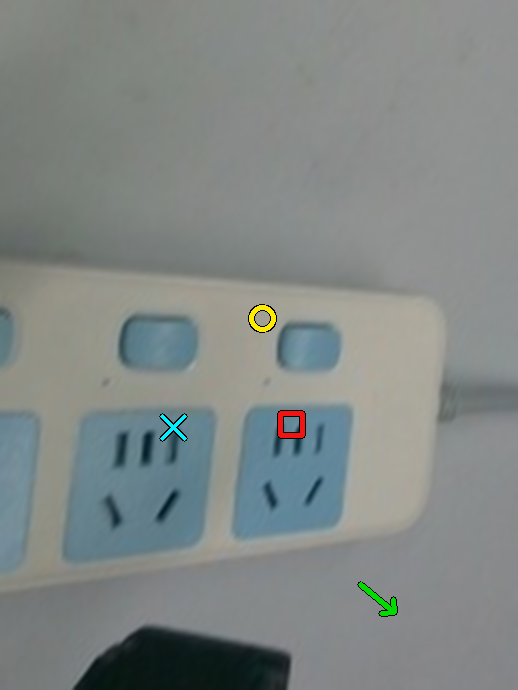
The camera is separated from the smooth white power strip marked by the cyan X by 0.179 m.
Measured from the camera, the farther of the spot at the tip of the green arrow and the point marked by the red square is the spot at the tip of the green arrow.
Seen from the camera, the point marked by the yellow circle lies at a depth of 0.186 m.
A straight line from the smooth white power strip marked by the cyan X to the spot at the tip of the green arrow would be 0.133 m long.
